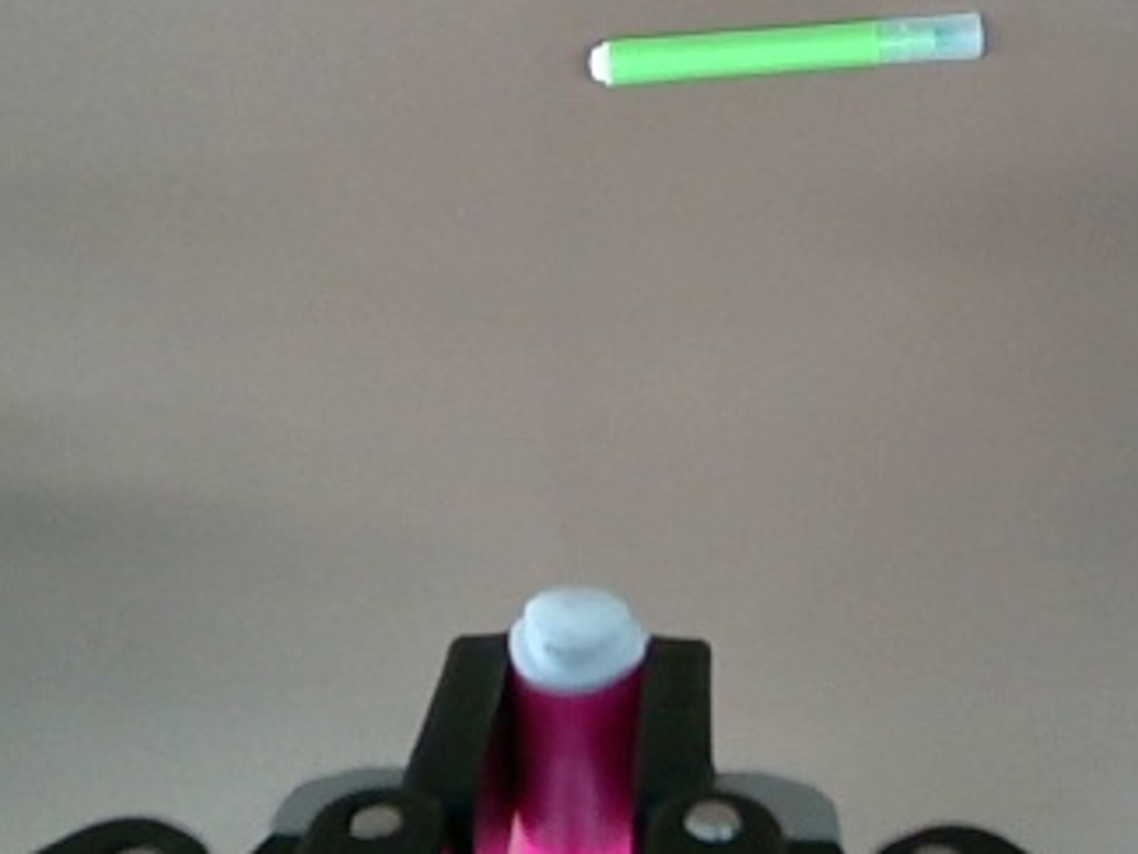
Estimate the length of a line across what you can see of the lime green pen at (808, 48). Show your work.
Real size ≈ 13.7 cm
Opposite edges: (589, 65), (987, 35)
Apparent size = √((987 − 589)² + (65 − 35)²) = 399 px
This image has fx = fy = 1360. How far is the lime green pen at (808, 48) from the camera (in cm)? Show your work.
Distance from the camera = focal length × real size ÷ apparent size = 1360 × 13.7 ÷ 399 = 46.7 cm
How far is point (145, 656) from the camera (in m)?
0.588
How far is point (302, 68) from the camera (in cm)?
48.0
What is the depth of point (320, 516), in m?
0.554
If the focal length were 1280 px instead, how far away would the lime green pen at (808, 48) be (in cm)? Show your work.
Distance from the camera = focal length × real size ÷ apparent size = 1280 × 13.7 ÷ 399 = 43.9 cm
